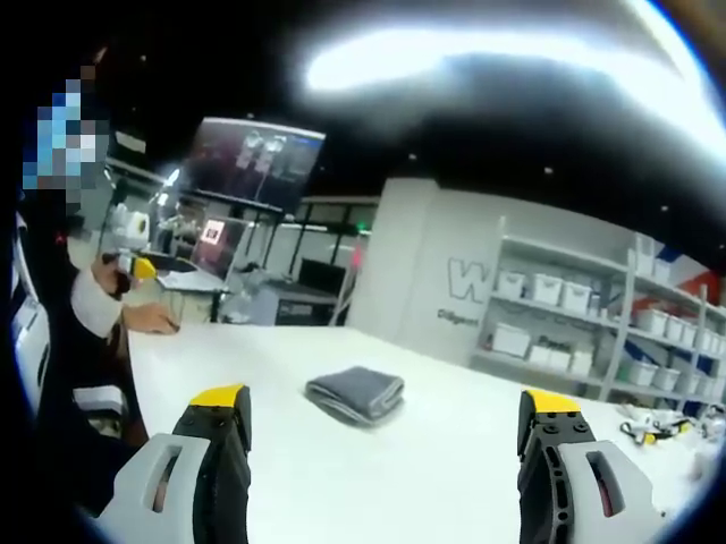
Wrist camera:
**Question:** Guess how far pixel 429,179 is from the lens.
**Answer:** 2.99m

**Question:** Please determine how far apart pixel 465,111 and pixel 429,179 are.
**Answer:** 1.27m

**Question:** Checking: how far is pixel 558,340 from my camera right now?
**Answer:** 2.14m

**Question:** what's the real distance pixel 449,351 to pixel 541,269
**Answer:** 1.48m

